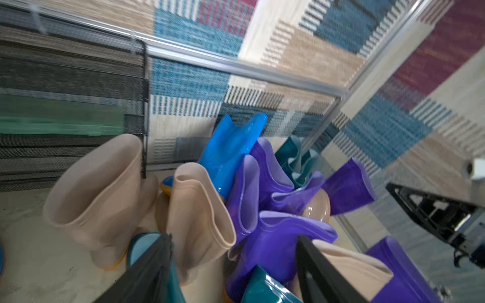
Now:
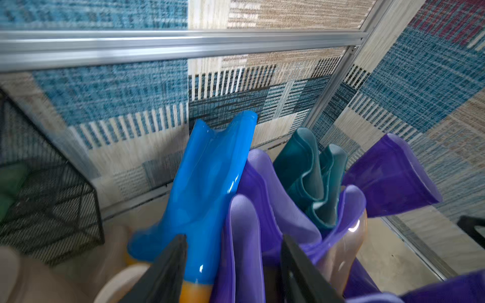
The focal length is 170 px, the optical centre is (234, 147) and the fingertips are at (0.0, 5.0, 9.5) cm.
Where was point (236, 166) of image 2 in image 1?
[250, 140]
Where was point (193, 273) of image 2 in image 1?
[217, 187]
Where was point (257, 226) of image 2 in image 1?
[258, 173]
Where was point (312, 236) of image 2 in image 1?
[288, 187]
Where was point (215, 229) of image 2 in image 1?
[232, 170]
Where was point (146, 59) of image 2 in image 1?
[209, 67]
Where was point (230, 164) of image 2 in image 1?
[246, 139]
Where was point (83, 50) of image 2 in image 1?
[182, 54]
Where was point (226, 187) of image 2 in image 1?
[242, 150]
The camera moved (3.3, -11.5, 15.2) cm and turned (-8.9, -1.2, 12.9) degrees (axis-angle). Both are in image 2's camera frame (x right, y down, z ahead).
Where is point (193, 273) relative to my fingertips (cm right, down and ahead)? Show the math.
In image 1: (217, 187)
Lens distortion: small
With the camera's turn undone = (217, 187) rotated by (8.9, 1.2, -12.9) degrees = (227, 162)
Parallax in y = 162 − 273 = -111 px
Pixels from centre = 162 − 147 = 15 px
Depth = (focal length × move down − pixels from centre × move ahead) / parallax = (170 × (-11.5) − 15 × 15.2) / (-111) = (-1955 − 228) / (-111) = -2183 / (-111) = 19.7 cm
Right of the camera ≈ -4.7 cm
Down from the camera ≈ 13.7 cm
From the fingertips = (right, down, depth) − fingertips = (-4.7, 13.7, 19.7) − (0.0, 5.0, 9.5) = (-4.7, 8.7, 10.2) cm
Between the fingers? no
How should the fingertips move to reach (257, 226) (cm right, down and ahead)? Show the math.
In image 1: (258, 173)
Lens distortion: small
With the camera's turn undone = (258, 173) rotated by (8.9, 1.2, -12.9) degrees = (264, 140)
Parallax in y = 140 − 226 = -86 px
Pixels from centre = 140 − 147 = -7 px
Depth = (focal length × move down − pixels from centre × move ahead) / parallax = (170 × (-11.5) − (-7) × 15.2) / (-86) = (-1955 − (-106.4)) / (-86) = -1848.6 / (-86) = 21.5 cm
Right of the camera ≈ 2.9 cm
Down from the camera ≈ 9.4 cm
From the fingertips = (right, down, depth) − fingertips = (2.9, 9.4, 21.5) − (0.0, 5.0, 9.5) = (2.9, 4.4, 12.0) cm
Between the fingers? no
